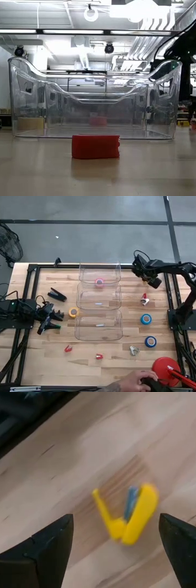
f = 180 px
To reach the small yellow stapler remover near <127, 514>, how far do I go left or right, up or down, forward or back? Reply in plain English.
About 0.7 cm to the right, 0.1 cm up and 0.6 cm forward.
